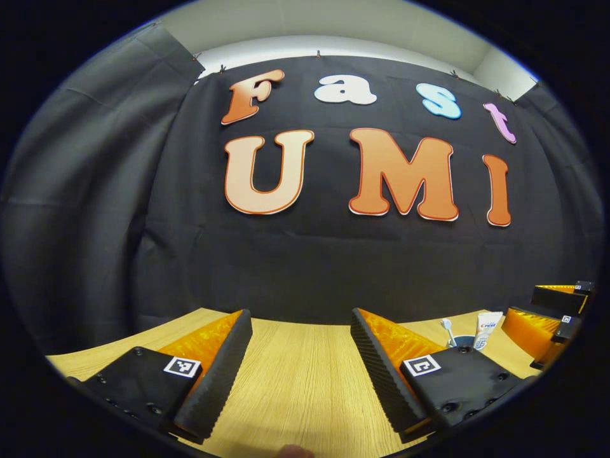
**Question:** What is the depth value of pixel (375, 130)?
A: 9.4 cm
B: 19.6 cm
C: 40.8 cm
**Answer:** C

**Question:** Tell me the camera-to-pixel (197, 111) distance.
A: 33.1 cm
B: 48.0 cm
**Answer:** B

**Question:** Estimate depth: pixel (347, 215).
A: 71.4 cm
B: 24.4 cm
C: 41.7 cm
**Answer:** C

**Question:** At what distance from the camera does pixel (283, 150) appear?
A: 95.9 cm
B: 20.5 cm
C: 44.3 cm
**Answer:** C

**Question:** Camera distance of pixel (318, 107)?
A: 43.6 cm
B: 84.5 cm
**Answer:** A

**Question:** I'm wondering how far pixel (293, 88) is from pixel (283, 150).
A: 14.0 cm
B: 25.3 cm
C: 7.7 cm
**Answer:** B

